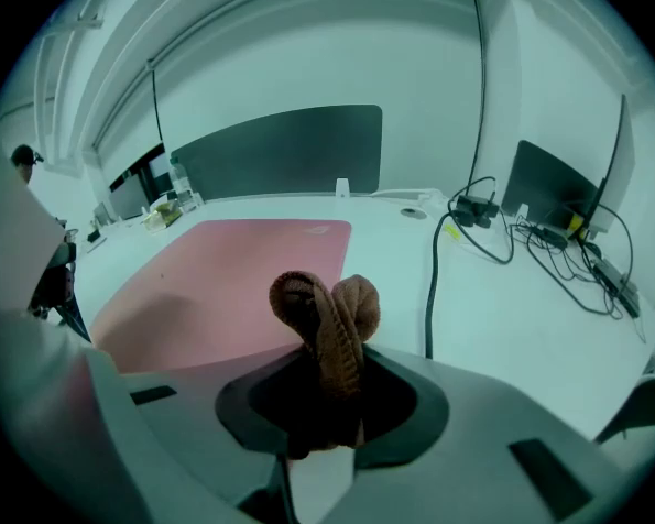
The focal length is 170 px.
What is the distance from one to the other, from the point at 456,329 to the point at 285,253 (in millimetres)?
260

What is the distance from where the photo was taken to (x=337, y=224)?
0.343m

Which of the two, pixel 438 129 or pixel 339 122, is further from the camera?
pixel 438 129

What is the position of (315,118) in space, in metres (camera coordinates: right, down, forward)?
(-0.036, -0.375, 0.354)

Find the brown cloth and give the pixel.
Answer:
(326, 304)

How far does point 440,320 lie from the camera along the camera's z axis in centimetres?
15.8

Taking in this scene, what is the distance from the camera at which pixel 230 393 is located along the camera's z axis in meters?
0.045

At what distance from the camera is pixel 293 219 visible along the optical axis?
0.374 metres

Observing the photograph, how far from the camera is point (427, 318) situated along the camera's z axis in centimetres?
15.6

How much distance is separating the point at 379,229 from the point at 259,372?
307 mm

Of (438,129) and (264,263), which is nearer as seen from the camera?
(264,263)

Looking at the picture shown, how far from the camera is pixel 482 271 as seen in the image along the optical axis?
0.675 ft

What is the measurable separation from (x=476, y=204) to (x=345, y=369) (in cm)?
37.9

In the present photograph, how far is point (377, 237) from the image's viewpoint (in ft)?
0.972

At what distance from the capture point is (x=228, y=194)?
55.3cm

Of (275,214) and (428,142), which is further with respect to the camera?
(428,142)

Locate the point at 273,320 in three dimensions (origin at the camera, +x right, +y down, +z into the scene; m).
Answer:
(-0.060, 0.066, 0.177)

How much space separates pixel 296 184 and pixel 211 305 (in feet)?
1.388
